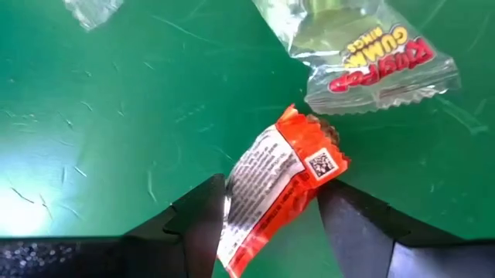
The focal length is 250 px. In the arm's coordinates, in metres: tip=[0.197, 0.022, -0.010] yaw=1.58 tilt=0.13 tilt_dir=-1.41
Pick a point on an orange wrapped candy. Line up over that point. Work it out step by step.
Orange wrapped candy: pixel (275, 181)
Where the gripper would land: (272, 185)
Error right in the image ≈ 0.001 m
Error up in the image ≈ 0.012 m
Image right, in the arm's axes = (cos(yaw), sin(yaw)) = (cos(1.58), sin(1.58)) = (-0.009, 1.000)
Image up, in the arm's axes = (-sin(yaw), cos(yaw)) = (-1.000, -0.009)
Move = error right × image right + error up × image up = 0.001 × (-0.009, 1.000) + 0.012 × (-1.000, -0.009) = (-0.012, 0.001) m
Target = tip + move = (0.197, 0.022) + (-0.012, 0.001) = (0.185, 0.023) m
Length of the move = √((-0.012)² + 0.001²) = 0.012 m
Lined up to begin with (within 0.02 m)? 0.012 < 0.02, so yes
